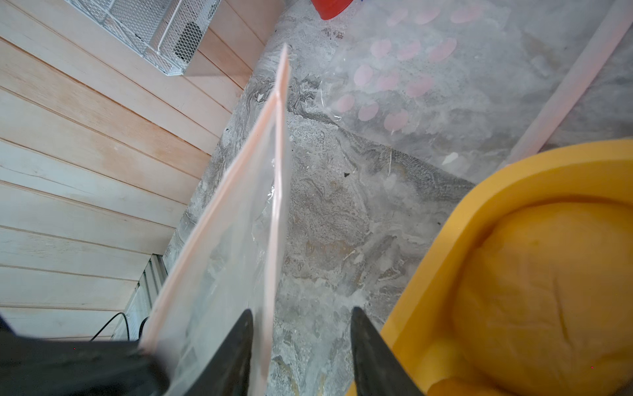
Operator: ok so pixel <261, 316> and pixel <332, 310>, which one is further away from the camera in this shot
A. pixel <261, 316>
B. pixel <332, 310>
Robot: B.
Operator: How far does the camera sit from pixel <159, 48>?
A. 38 cm
B. 7 cm
C. 12 cm
D. 21 cm
Robot: A.
Operator: Pixel <418, 43> and pixel <547, 148>: which one is nearer to the camera?
A. pixel <547, 148>
B. pixel <418, 43>
Robot: A.
